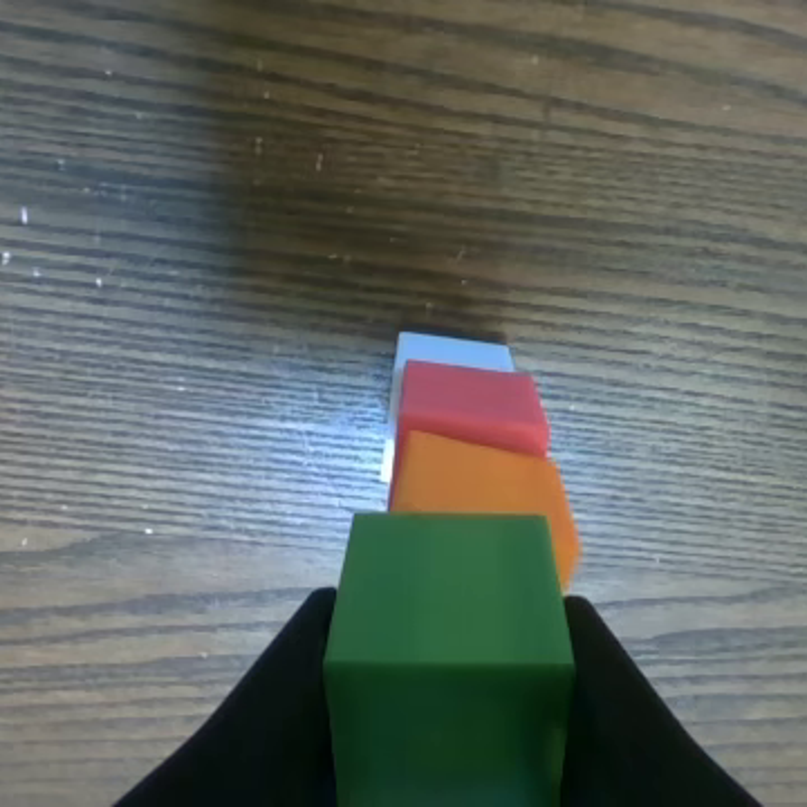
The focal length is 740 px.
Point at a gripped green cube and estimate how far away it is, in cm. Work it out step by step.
Position in the image: (451, 651)
Endpoints: (326, 660), (572, 660)
Apparent size = 572 - 326 = 246 px
Real size ~ 2.5 cm
Distance from the camera = focal length * real size / apparent size = 740 * 2.5 / 246 = 7.5 cm
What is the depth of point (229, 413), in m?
0.177
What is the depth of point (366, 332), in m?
0.170
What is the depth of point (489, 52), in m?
0.149
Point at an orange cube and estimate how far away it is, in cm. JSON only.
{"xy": [460, 478], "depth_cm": 11.5}
